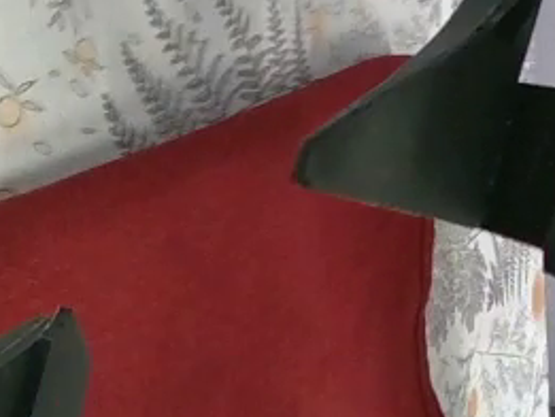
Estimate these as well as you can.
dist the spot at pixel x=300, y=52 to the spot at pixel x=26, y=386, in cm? That's roughly 25.8 cm.
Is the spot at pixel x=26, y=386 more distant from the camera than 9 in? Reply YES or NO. NO
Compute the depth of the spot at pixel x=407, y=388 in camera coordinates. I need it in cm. I'd estimate 45.9 cm.
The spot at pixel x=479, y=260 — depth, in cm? The spot at pixel x=479, y=260 sits about 57.6 cm away.
